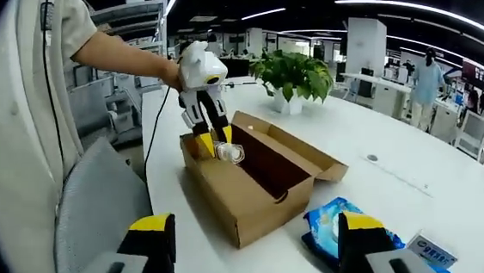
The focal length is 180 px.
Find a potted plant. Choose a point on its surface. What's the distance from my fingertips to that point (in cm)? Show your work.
Where the fingertips would meet: at (271, 210), depth ≈ 12.8 cm
Potted plant: at (292, 77), depth ≈ 71.1 cm
Forward = object depth − fingertip depth = 71.1 − 12.8 = 58.3 cm
Right of the fingertips ≈ 13.9 cm
Down from the fingertips ≈ -29.8 cm
Straight-line distance = √(forward² + right² + down²) = √(58.3² + 13.9² + (-29.8)²) = 66.9 cm
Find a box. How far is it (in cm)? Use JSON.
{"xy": [254, 195], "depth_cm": 36.8}
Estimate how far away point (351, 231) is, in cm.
7.4
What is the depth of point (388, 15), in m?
3.183
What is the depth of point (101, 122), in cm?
138.3
